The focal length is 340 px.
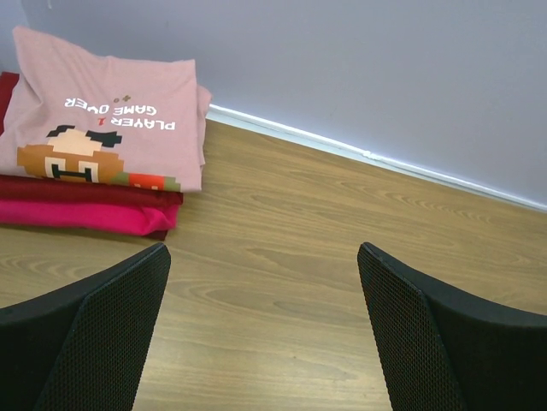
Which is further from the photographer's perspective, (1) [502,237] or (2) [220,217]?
(1) [502,237]

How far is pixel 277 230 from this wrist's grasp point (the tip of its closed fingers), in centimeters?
38.5

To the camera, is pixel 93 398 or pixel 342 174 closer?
pixel 93 398

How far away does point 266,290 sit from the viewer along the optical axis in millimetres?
482

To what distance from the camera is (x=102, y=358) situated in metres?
0.093

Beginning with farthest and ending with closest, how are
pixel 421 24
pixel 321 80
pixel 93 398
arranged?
pixel 321 80 → pixel 421 24 → pixel 93 398

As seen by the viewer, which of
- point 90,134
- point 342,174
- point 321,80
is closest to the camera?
point 90,134

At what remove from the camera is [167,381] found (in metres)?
0.396

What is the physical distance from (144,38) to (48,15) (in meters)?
0.149

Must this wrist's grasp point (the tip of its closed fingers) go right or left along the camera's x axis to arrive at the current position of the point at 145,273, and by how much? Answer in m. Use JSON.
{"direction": "left", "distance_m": 0.042}

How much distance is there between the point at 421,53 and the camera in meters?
0.500

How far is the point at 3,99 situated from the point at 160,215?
0.254 metres

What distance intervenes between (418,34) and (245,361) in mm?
512

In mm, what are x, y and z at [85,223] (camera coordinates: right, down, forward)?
(-242, 17, 421)

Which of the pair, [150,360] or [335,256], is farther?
[335,256]

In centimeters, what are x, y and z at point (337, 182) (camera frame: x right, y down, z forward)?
(11.3, -4.9, 61.6)

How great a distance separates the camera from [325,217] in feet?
1.875

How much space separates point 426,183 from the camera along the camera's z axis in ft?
2.239

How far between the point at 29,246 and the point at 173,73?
0.300 metres

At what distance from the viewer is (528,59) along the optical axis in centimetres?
48.9

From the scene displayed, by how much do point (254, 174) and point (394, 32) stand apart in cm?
30.2

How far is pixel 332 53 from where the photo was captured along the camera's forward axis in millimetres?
519

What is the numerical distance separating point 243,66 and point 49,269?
1.360ft

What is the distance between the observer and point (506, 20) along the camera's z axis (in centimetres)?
44.8

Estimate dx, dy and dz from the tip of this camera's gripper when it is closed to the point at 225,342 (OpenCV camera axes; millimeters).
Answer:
(-59, 153, 285)

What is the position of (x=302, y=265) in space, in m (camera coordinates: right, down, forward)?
(0.041, 0.085, 0.517)

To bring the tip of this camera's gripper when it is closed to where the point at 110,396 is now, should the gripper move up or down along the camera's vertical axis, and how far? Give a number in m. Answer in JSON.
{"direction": "down", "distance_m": 0.037}
